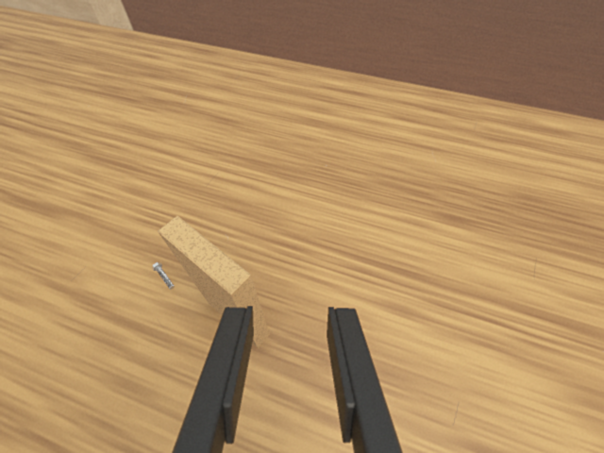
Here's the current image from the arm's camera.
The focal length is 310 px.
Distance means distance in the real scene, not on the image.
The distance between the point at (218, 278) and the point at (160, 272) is 12.3 centimeters.
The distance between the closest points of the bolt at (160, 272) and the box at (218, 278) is 2.9 centimeters.
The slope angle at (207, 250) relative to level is 0 deg.
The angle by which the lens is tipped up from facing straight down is 34 deg.
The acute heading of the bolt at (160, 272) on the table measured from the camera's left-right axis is 48 deg.
